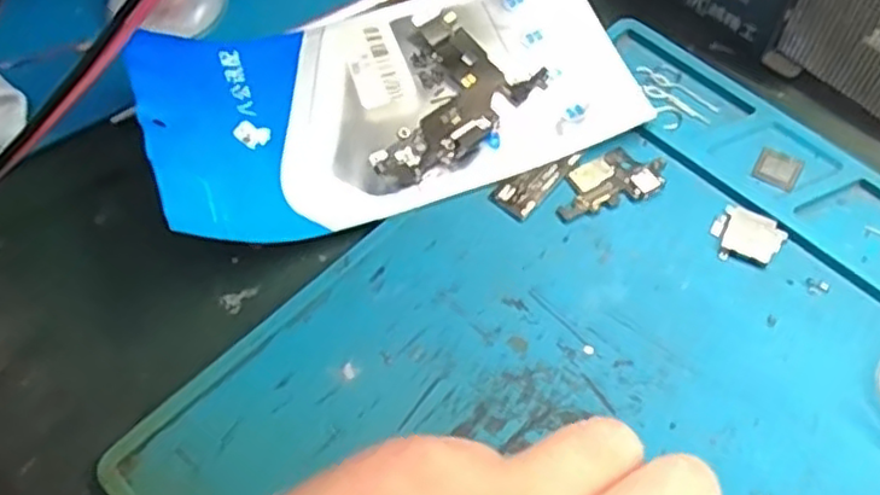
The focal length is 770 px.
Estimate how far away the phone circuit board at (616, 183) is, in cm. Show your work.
Edges: (556, 212), (664, 178)
Real span ≈ 3.9 cm
Span in the image = √((664 − 556)² + (212 − 178)²) = 113 px
Depth = focal length × real span / span in the image = 770 × 3.9 / 113 = 26.6 cm
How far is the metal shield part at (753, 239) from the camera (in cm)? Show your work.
Edges: (712, 223), (778, 251)
Real span ≈ 2.4 cm
Span in the image = √((778 − 712)² + (251 − 223)²) = 72 px
Depth = focal length × real span / span in the image = 770 × 2.4 / 72 = 25.7 cm
